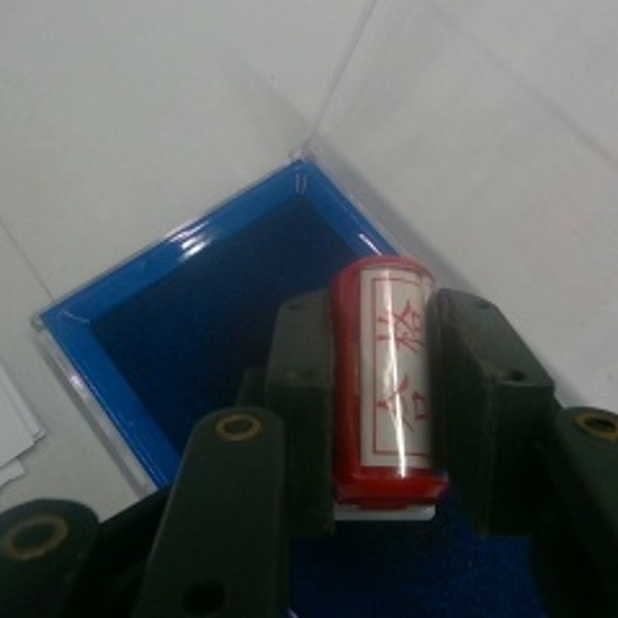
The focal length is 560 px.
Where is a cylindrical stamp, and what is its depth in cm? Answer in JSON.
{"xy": [390, 480], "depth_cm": 8.4}
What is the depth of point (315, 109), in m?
0.190
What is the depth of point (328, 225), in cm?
15.4
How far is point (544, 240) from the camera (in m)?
0.179
